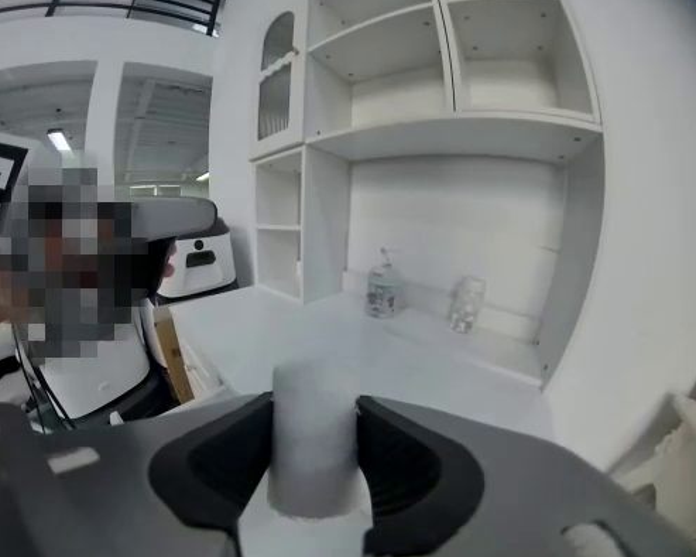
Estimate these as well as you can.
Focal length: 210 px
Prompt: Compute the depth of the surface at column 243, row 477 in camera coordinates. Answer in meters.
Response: about 0.063m

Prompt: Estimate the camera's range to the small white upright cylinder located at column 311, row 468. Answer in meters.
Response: about 0.079m

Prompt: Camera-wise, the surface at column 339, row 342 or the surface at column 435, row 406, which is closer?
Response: the surface at column 435, row 406

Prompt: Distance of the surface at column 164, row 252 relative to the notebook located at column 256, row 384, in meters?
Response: No notebook in view, so I can't say.

